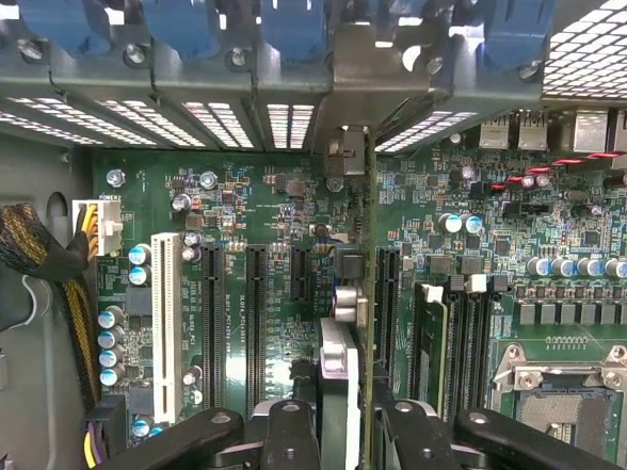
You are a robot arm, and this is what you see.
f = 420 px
> depth of the motherboard seen at [252, 211]
Give it in cm. Just the number.
19.6
> quick q: pixel [524, 161] farther from cam than pixel [230, 457]? True or false?
True
> Pixel [332, 25] is it farther from camera than pixel [193, 142]? True or false?
False
> I want to know how far the motherboard seen at [252, 211] is from pixel [230, 457]. Give it in cm. Just the number.
12.0
> Depth to pixel [587, 433], please. Give it in cm. Just the number.
21.3
> Give the depth of pixel [348, 311] relative to the camera. Give it in cm. Just the number.
15.6
> What is the depth value of pixel [102, 387] (cm)? Just the number.
19.6
> Work out how far pixel [348, 311] is from pixel [524, 161]. Give it in cm. Just the number.
11.8
